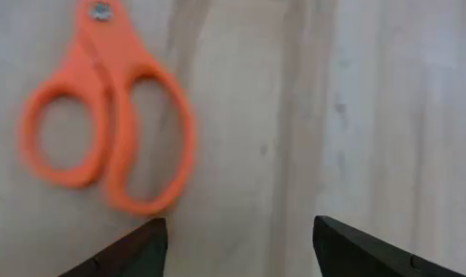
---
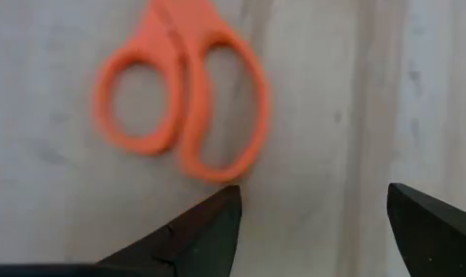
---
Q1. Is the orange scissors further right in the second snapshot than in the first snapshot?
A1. Yes.

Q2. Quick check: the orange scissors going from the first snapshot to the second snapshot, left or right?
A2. Right.

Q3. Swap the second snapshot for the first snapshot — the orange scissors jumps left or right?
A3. Left.

